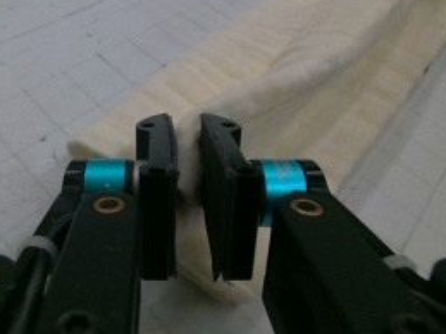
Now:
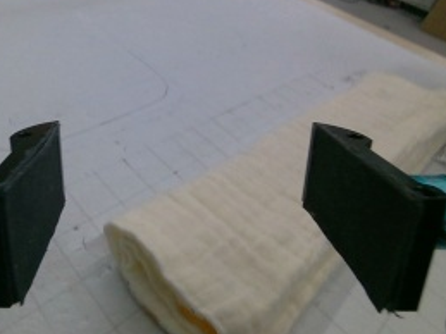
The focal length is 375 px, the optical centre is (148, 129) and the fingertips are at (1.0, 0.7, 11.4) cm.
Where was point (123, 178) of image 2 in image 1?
[98, 76]
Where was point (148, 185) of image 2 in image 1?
[131, 81]
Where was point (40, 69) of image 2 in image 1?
out of view
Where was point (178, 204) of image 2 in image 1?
[155, 100]
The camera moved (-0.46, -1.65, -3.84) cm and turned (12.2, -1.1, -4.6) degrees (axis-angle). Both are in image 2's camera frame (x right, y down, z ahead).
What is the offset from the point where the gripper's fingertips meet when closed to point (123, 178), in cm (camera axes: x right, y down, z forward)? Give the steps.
In image 1: (98, 76)
Lens distortion: small
Corrected for the turn = (98, 76) rotated by (-12.2, 1.1, 4.6) degrees = (107, 153)
Disparity in y = 153 - 178 = -25 px
Pixels from centre = 153 - 129 = 24 px
Depth = (focal length × move down - pixels from centre × move ahead) / disparity = (375 × (-1.65) - 24 × (-3.84)) / (-25) = (-618.75 - (-92.16)) / (-25) = -526.59 / (-25) = 21.1 cm
Right of the camera = (x - centre x) × depth / focal length = (123 - 148) × 21.1 / 375 = -1.4 cm
Down from the camera = (y - centre y) × depth / focal length = (178 - 129) × 21.1 / 375 = 2.8 cm
From the fingertips = (right, down, depth) - fingertips = (-1.4, 2.8, 21.1) - (1.0, 0.7, 11.4) = (-2.4, 2.1, 9.7) cm
Between the fingers? no
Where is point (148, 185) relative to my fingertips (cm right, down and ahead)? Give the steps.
In image 1: (131, 81)
Lens distortion: small
Corrected for the turn = (131, 81) rotated by (-12.2, 1.1, 4.6) degrees = (139, 160)
Disparity in y = 160 - 185 = -25 px
Pixels from centre = 160 - 129 = 31 px
Depth = (focal length × move down - pixels from centre × move ahead) / disparity = (375 × (-1.65) - 31 × (-3.84)) / (-25) = (-618.75 - (-119.04)) / (-25) = -499.71 / (-25) = 20.0 cm
Right of the camera = (x - centre x) × depth / focal length = (148 - 148) × 20.0 / 375 = 0.0 cm
Down from the camera = (y - centre y) × depth / focal length = (185 - 129) × 20.0 / 375 = 3.0 cm
From the fingertips = (right, down, depth) - fingertips = (0.0, 3.0, 20.0) - (1.0, 0.7, 11.4) = (-1.0, 2.3, 8.6) cm
Between the fingers? no
